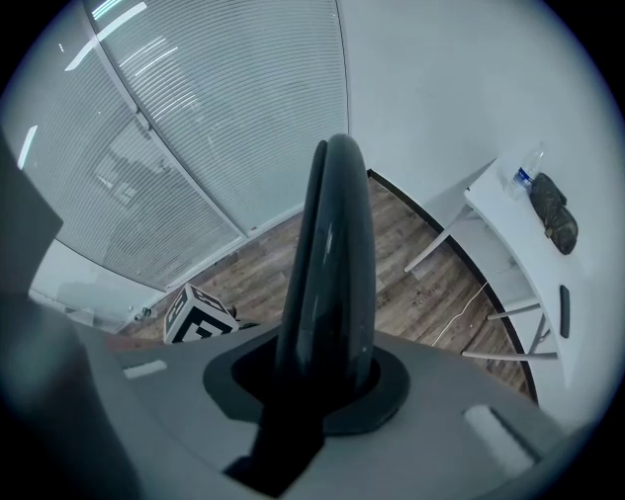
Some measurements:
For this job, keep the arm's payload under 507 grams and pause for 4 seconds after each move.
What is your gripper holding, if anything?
Nothing that can be seen
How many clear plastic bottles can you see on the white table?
One
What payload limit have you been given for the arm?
Under 507 grams
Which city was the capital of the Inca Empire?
Cusco, in present-day Peru, was the capital of the Inca Empire.
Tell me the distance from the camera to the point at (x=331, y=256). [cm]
6.6
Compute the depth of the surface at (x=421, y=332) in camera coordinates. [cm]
83.2
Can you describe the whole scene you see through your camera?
I see a room with a brown wood-plank floor, a pale wall, and a glass partition with fine horizontal stripes. A white table with a few items on it stands on the right, and a white block with black markings is at the lower left. A tall, dark, glossy shape rises in the middle of the view from a grey surface.
